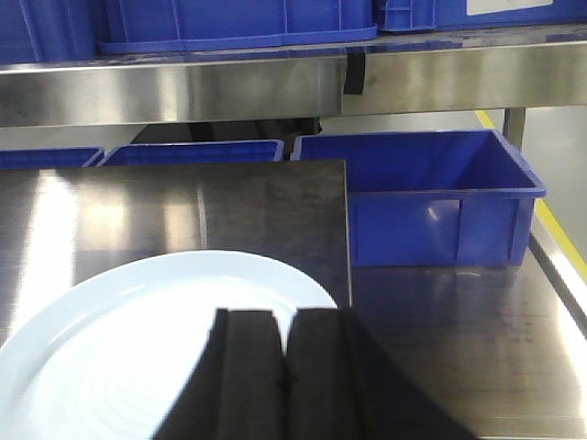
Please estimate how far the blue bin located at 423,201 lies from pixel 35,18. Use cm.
I'd say 71.4 cm.
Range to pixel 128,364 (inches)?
It's roughly 12.1 in from the lens.
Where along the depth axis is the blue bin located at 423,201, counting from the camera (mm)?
It's about 1028 mm away.
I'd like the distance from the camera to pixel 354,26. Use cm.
Maybe 66.5 cm.
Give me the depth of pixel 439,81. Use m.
Its depth is about 0.514 m.
